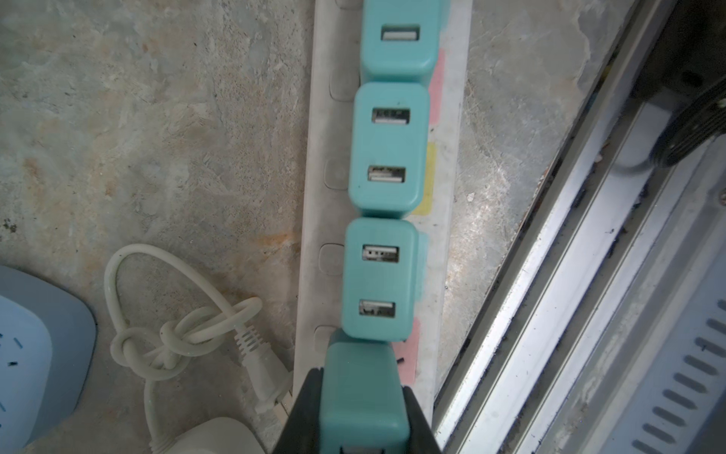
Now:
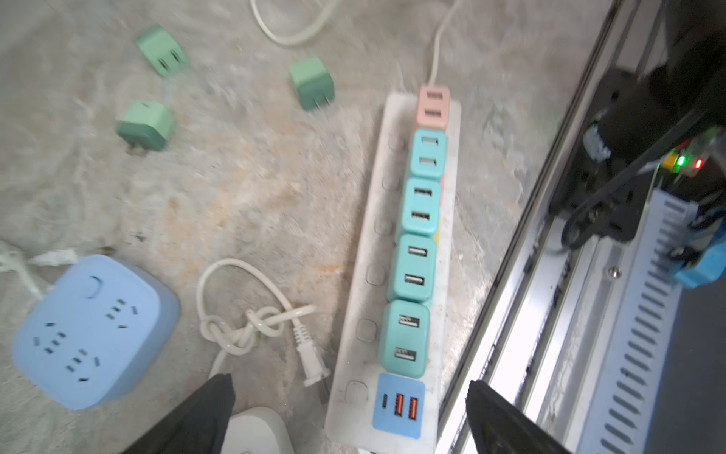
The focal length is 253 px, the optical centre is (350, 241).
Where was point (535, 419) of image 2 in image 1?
[558, 408]
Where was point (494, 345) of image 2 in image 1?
[512, 318]
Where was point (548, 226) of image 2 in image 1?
[626, 121]
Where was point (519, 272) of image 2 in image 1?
[564, 210]
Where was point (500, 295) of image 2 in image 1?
[530, 247]
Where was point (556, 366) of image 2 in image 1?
[599, 343]
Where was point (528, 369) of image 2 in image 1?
[557, 344]
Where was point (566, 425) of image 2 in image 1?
[598, 413]
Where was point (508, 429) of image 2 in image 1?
on the gripper
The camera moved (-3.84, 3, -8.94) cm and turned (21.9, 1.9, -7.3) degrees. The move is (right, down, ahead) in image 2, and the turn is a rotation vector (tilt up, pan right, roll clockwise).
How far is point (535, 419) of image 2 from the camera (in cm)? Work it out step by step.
Same point in image 1: (558, 408)
Lens distortion: small, but non-square pixels can throw off triangulation
Depth by eye ≈ 19.9 cm
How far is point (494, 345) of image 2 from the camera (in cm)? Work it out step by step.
Same point in image 1: (512, 318)
Lens distortion: small
Corrected for the turn = (512, 318) rotated by (-21.9, -1.9, 7.3) degrees = (518, 468)
Disparity in y = 468 - 345 = 123 px
Pixels from centre = 468 - 241 = 227 px
Depth = (focal length × move down - pixels from centre × move ahead) / disparity = (253 × 3 - 227 × (-8.94)) / 123 = (759 - (-2029.38)) / 123 = 2788.38 / 123 = 22.7 cm
